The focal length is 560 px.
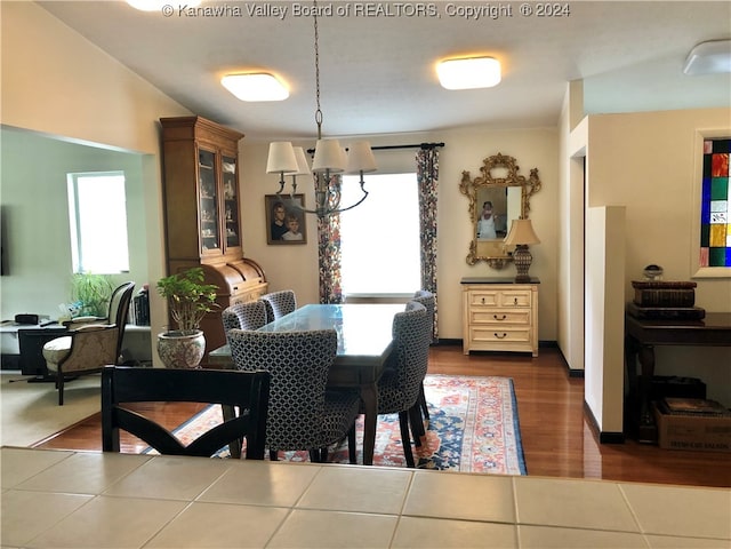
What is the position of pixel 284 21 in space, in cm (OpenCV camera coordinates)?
(-55, -172, 382)

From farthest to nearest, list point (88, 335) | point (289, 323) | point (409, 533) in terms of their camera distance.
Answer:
point (88, 335)
point (289, 323)
point (409, 533)

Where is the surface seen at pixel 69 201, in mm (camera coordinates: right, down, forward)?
(-3157, -772, 5992)

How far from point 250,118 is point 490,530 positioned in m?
5.55

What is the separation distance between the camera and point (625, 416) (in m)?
3.76

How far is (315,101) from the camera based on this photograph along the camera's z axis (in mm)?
5242

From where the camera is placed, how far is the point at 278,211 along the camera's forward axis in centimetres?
662

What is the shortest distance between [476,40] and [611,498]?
12.2 feet

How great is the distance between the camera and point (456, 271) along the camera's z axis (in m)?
6.34

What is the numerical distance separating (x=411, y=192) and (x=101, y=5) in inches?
142

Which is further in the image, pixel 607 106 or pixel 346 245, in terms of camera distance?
pixel 346 245

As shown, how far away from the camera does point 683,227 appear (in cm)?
381

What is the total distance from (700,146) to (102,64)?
4.39 metres

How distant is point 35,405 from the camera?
4.66m

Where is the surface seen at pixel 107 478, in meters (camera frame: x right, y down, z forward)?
(-0.46, 0.37, 1.01)

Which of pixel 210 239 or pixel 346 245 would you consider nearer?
pixel 210 239

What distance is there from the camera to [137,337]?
591cm

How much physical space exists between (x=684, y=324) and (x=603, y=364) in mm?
531

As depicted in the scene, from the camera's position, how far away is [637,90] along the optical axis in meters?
5.05

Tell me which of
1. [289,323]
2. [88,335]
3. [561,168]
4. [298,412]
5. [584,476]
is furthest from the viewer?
[561,168]

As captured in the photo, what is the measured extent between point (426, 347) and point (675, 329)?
150cm

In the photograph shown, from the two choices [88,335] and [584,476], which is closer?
[584,476]

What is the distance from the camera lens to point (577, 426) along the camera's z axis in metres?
3.87
